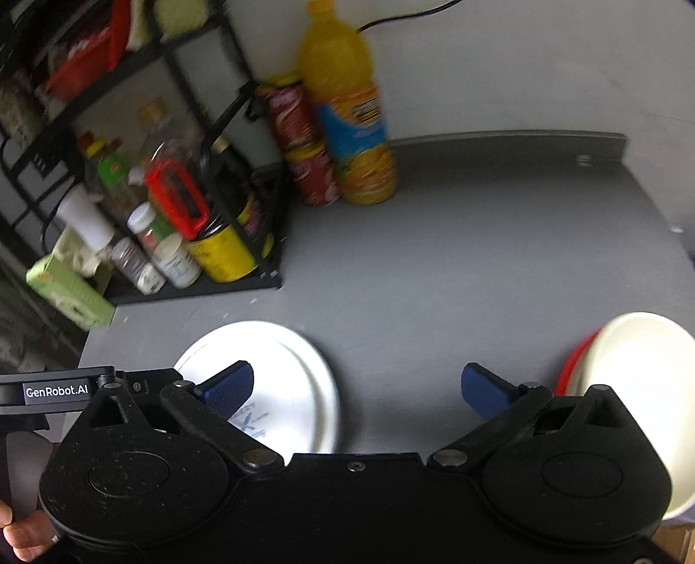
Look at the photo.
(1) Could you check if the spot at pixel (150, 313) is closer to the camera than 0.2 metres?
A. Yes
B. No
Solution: B.
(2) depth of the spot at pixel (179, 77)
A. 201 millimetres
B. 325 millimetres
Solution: A.
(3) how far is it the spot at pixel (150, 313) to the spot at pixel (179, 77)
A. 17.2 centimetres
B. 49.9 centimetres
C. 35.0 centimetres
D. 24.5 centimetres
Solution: C.
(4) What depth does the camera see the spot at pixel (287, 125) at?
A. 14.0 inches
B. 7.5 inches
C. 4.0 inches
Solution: A.
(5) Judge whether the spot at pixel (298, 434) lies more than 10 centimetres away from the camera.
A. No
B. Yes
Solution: B.
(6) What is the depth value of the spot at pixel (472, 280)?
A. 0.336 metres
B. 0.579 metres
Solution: A.
